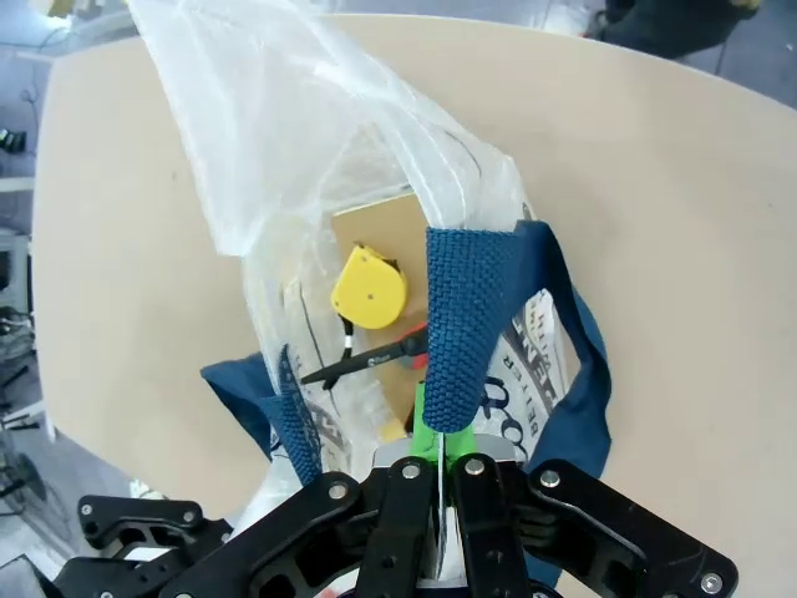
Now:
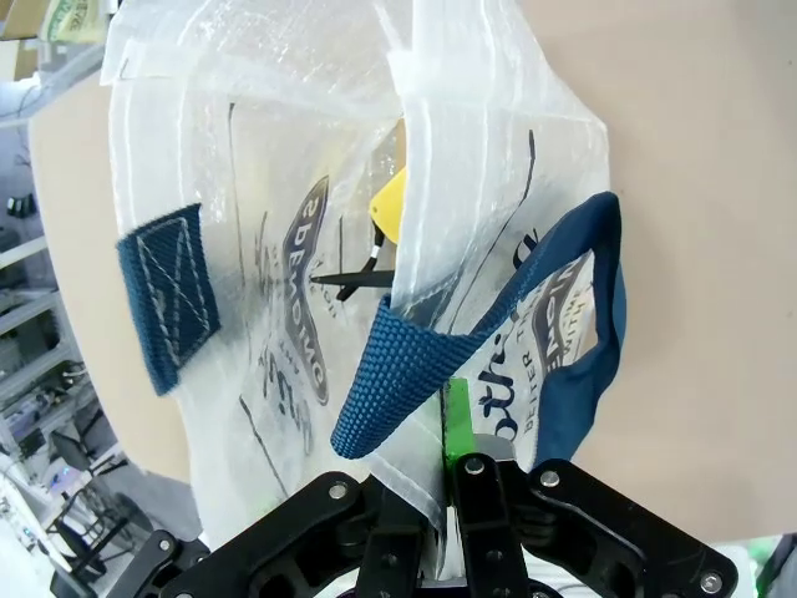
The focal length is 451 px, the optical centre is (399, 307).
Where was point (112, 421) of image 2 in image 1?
[43, 376]
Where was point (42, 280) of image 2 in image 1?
[8, 221]
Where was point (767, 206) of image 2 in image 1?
[711, 326]
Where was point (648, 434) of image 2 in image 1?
hidden
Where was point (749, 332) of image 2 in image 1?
[669, 437]
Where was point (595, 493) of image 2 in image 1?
on the gripper
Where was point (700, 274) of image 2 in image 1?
[633, 375]
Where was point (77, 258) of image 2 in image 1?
[60, 207]
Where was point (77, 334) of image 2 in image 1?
[36, 281]
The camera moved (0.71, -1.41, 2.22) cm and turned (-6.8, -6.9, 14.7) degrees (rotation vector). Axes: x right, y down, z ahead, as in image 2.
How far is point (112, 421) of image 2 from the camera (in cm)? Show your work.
Same point in image 1: (43, 376)
Lens distortion: too large to triangulate
Estimated depth: about 62.6 cm
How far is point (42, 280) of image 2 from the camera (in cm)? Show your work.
Same point in image 1: (8, 221)
Lens distortion: too large to triangulate
Estimated depth: about 183.5 cm
